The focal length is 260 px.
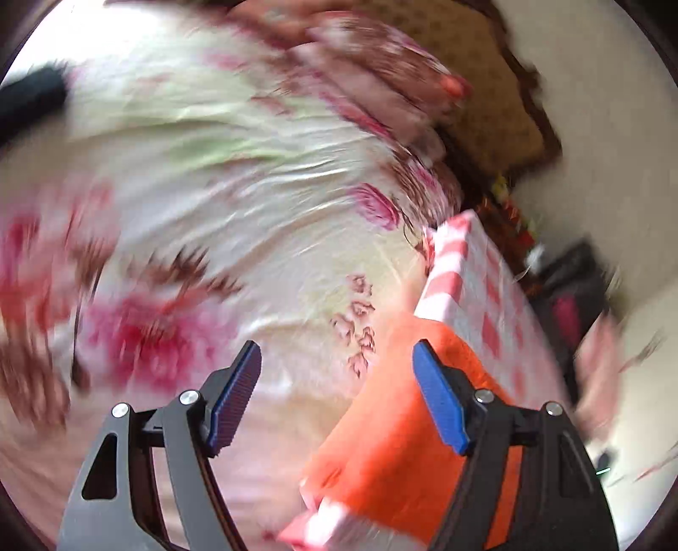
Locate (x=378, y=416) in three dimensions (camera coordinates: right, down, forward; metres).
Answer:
(0.031, 0.103, 0.178)

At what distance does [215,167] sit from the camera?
0.33m

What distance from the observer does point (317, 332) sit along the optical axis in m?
0.32

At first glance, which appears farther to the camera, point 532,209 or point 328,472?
point 532,209

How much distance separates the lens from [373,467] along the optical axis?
140 millimetres

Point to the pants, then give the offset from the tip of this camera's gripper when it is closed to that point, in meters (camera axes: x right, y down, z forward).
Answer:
[394, 445], offset (0.040, 0.082, 0.024)

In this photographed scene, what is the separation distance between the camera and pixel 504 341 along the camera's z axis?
34.2 centimetres

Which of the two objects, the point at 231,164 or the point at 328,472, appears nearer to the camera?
the point at 328,472

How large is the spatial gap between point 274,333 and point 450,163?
1.37 m

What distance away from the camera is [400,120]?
826mm

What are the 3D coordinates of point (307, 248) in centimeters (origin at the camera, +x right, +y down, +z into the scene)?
(-4.3, -4.3, 36.7)

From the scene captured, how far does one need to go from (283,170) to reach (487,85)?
4.331 feet

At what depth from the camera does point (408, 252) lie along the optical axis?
0.53 metres

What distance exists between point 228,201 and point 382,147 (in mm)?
593

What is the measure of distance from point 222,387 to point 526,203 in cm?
167.7

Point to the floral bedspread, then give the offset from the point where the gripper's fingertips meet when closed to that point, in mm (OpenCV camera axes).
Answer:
(212, 233), offset (-149, -89, 154)

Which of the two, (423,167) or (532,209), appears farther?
(532,209)

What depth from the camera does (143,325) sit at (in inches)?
7.61

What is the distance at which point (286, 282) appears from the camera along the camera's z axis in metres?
0.32
